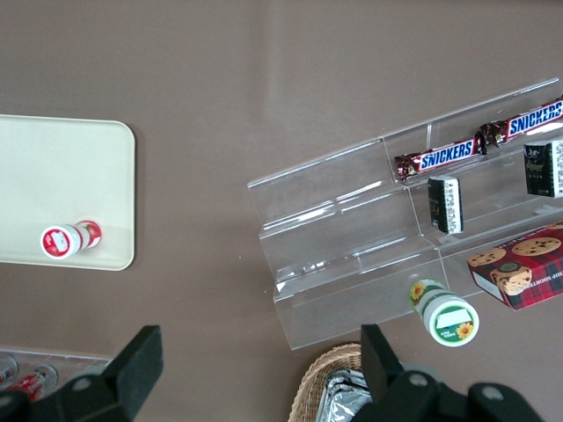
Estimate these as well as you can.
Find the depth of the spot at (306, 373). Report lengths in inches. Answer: 23.8 in
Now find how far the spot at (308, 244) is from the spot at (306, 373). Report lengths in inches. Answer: 8.8 in
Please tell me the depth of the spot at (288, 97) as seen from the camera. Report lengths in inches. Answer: 22.3 in
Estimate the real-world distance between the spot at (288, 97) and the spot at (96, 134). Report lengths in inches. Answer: 13.0 in
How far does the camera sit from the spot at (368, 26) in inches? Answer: 21.5 in
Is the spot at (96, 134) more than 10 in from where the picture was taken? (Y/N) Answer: Y
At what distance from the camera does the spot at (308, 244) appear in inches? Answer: 23.5 in
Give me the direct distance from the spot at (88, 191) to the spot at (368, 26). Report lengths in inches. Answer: 21.1 in
